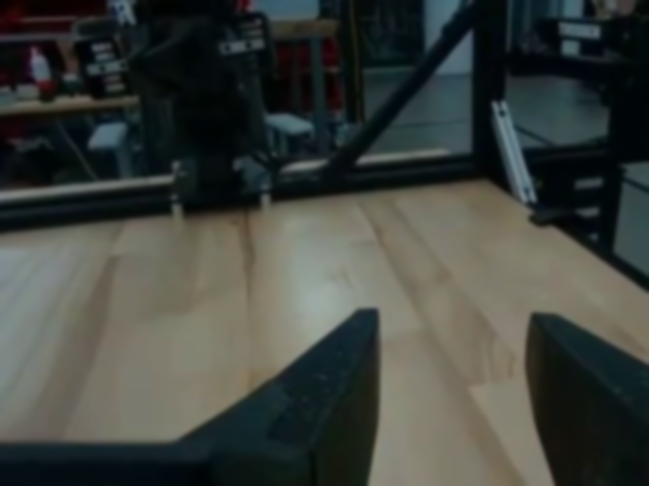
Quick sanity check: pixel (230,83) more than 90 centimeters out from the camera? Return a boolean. false
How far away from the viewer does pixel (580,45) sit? 75.5 centimeters
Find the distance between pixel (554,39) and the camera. 77.2 centimeters
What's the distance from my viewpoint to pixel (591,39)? 74.3 centimeters
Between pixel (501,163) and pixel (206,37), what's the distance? 42.9 centimeters
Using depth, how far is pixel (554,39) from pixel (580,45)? 3.8 centimeters
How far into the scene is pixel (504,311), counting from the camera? 47.0 centimeters
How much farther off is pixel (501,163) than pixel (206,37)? 22.7 centimeters
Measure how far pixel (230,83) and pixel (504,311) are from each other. 33.9 centimeters
